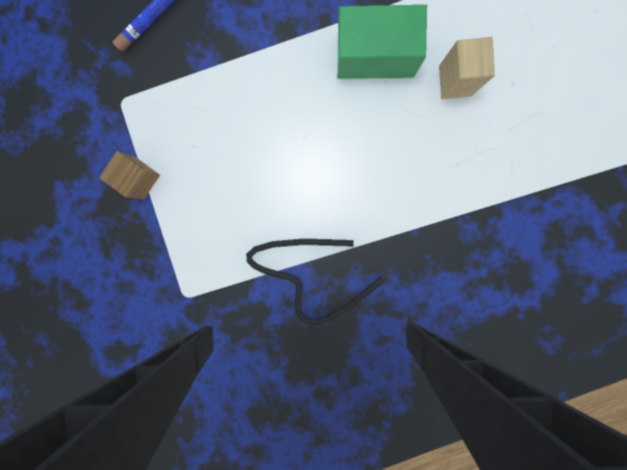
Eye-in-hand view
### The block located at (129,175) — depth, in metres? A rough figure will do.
0.29 m

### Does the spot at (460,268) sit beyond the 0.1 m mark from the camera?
Yes

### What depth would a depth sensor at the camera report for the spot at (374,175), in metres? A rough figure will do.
0.31 m

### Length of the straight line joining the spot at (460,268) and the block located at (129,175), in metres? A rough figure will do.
0.32 m

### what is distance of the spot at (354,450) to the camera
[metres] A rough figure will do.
0.32 m

